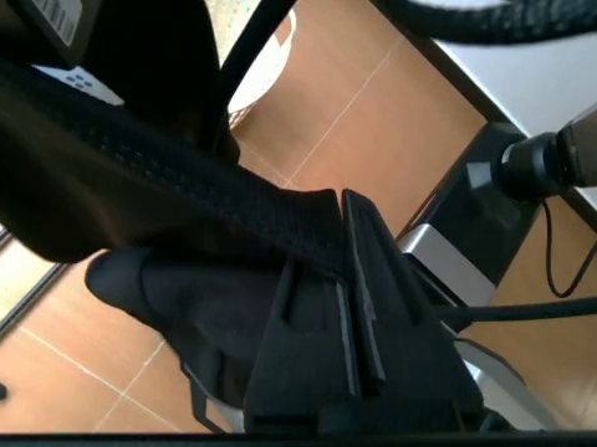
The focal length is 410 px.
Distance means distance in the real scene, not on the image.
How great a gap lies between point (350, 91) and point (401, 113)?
219mm

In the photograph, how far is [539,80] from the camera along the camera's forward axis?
1344 mm

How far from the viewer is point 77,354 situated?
45.11 inches

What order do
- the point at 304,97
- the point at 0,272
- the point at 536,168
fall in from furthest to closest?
the point at 304,97 → the point at 0,272 → the point at 536,168

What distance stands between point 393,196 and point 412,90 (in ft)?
1.442

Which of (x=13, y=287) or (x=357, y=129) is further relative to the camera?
(x=357, y=129)

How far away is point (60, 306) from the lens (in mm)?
1147

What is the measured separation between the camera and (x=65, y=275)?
1.159 m

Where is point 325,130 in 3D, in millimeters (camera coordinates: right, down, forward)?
(95, -333, 1439)

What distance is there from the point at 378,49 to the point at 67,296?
1.363 meters

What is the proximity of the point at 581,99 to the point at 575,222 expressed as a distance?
24.89 inches

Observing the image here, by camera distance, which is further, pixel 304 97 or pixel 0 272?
pixel 304 97

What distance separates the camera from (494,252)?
0.547 m

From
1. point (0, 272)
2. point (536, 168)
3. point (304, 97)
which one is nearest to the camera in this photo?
point (536, 168)

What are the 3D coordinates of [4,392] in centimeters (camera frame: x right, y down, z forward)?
(-78.6, 45.5, 107.8)

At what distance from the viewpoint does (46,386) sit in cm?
111.1

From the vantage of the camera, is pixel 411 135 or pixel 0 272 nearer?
pixel 0 272

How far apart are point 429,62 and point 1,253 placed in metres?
1.606

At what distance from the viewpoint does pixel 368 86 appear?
1.505 meters

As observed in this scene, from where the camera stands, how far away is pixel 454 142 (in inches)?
62.41

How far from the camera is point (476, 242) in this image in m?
0.541

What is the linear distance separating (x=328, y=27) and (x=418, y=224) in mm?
1208

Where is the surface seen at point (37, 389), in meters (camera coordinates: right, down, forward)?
(-0.714, 0.456, 1.104)
